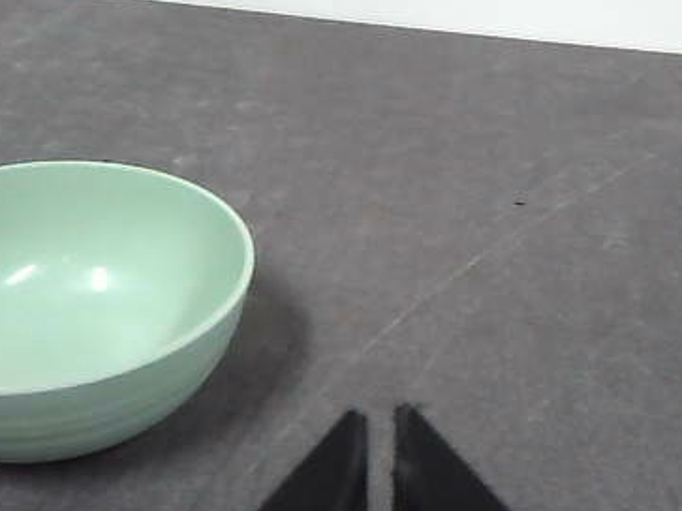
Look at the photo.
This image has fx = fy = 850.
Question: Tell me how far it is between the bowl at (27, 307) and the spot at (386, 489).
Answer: About 161 millimetres.

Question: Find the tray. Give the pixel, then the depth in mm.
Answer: The camera can't see the tray from here.

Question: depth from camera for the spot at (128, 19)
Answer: About 673 millimetres.

